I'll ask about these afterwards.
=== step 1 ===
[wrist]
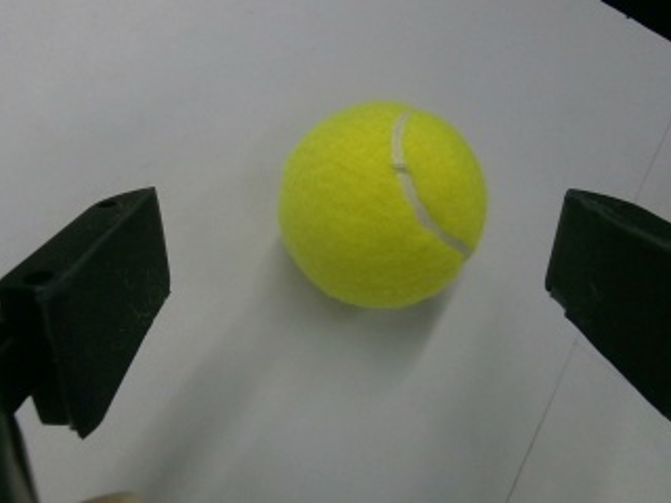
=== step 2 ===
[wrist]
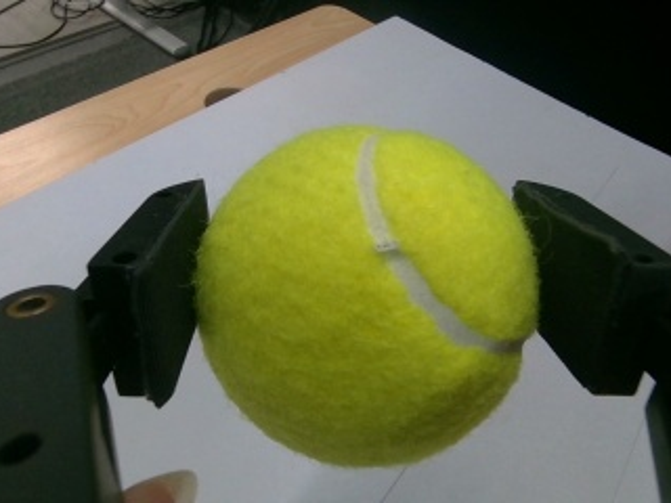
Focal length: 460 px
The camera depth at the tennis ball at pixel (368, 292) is 0.072 m.
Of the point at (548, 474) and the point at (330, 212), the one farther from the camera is the point at (548, 474).
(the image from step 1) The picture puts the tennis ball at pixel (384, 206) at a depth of 0.121 m.
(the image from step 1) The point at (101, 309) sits 0.074 m from the camera.
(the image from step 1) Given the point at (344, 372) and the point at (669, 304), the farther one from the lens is the point at (344, 372).
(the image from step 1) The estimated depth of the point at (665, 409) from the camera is 0.072 m.
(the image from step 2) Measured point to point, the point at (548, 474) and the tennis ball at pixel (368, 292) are 0.233 m apart.
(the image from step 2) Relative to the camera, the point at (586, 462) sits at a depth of 0.251 m.
